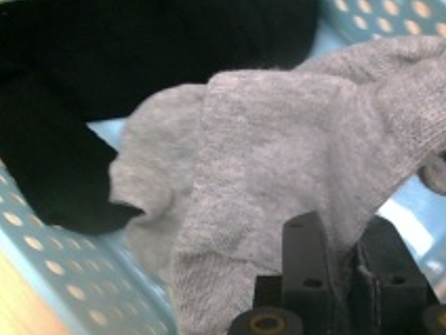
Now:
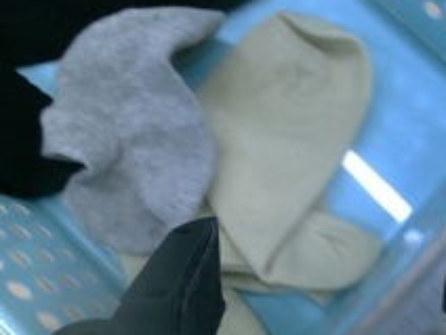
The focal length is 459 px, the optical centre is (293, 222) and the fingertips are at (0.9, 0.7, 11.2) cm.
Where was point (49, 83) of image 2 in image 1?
[115, 138]
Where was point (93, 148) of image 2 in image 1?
[151, 197]
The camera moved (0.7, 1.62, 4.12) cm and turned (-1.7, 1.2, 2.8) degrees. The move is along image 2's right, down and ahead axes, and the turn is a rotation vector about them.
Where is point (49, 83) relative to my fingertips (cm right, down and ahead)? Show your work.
Same point in image 1: (115, 138)
Lens distortion: small
With the camera's turn undone = (115, 138) rotated by (1.7, -1.2, -2.8) degrees = (99, 132)
Shift in x = 99 − 49 = 50 px
Pixels from centre = 99 − 293 = -194 px
Depth = (focal length × move right − pixels from centre × move ahead) / shift = (459 × 0.7 − (-194) × 4.12) / 50 = (321.3 − (-799.28)) / 50 = 1120.58 / 50 = 22.4 cm
Right of the camera = (x − centre x) × depth / focal length = (49 − 293) × 22.4 / 459 = -11.9 cm
Down from the camera = (y − centre y) × depth / focal length = (83 − 222) × 22.4 / 459 = -6.8 cm
From the fingertips = (right, down, depth) − fingertips = (-11.9, -6.8, 22.4) − (0.9, 0.7, 11.2) = (-12.8, -7.5, 11.2) cm
Between the fingers? no
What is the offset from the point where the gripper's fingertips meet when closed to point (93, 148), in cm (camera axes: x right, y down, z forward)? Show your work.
Same point in image 1: (151, 197)
Lens distortion: small
With the camera's turn undone = (151, 197) rotated by (1.7, -1.2, -2.8) degrees = (139, 190)
Shift in x = 139 − 93 = 46 px
Pixels from centre = 139 − 293 = -154 px
Depth = (focal length × move right − pixels from centre × move ahead) / shift = (459 × 0.7 − (-154) × 4.12) / 46 = (321.3 − (-634.48)) / 46 = 955.78 / 46 = 20.8 cm
Right of the camera = (x − centre x) × depth / focal length = (93 − 293) × 20.8 / 459 = -9.1 cm
Down from the camera = (y − centre y) × depth / focal length = (148 − 222) × 20.8 / 459 = -3.4 cm
From the fingertips = (right, down, depth) − fingertips = (-9.1, -3.4, 20.8) − (0.9, 0.7, 11.2) = (-10.0, -4.1, 9.6) cm
Between the fingers? no
